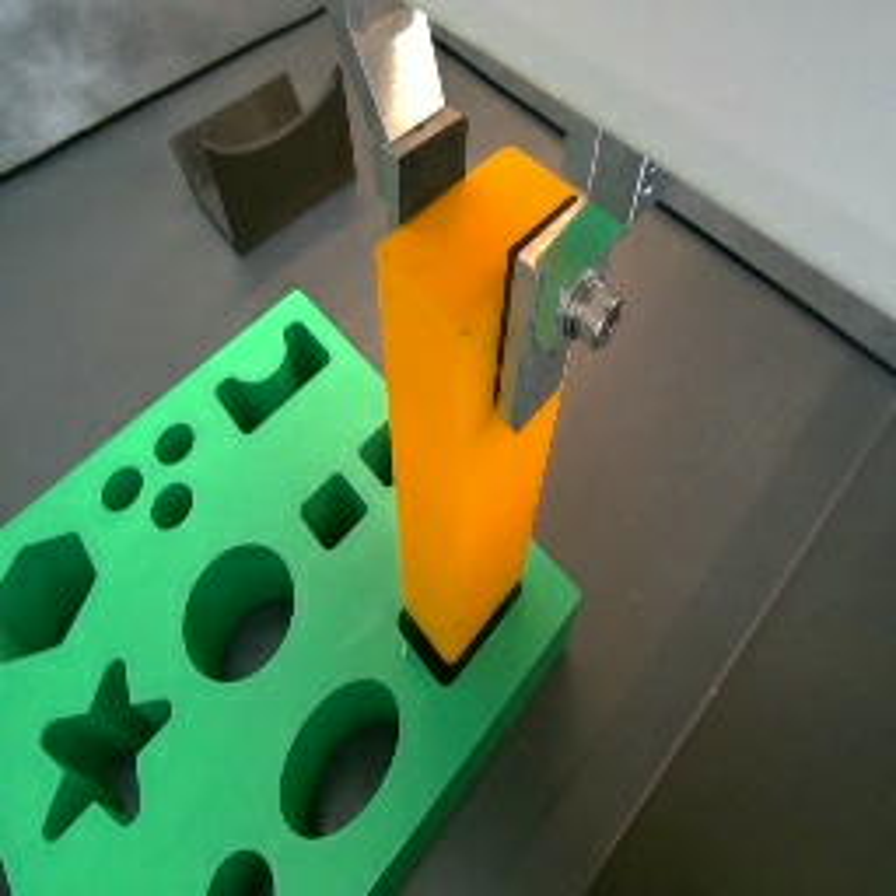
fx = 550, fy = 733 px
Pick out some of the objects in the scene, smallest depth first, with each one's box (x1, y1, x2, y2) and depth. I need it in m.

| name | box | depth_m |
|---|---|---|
| green shape sorter board | [0, 294, 578, 896] | 0.244 |
| dark gray curved block | [172, 66, 354, 256] | 0.422 |

